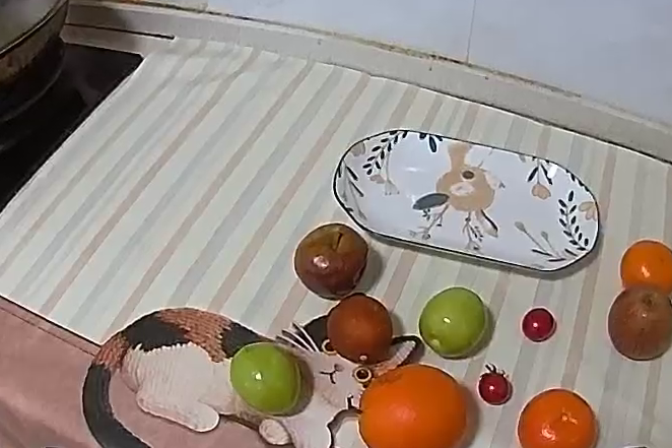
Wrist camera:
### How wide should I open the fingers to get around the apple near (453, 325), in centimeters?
I'd say 6.0 centimeters.

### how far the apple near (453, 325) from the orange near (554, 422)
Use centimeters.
~11.7 centimeters

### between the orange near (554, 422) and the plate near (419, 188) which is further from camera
The plate is further away.

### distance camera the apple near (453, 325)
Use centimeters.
Its depth is about 51.4 centimeters.

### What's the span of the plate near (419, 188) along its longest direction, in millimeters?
About 282 millimeters, I think.

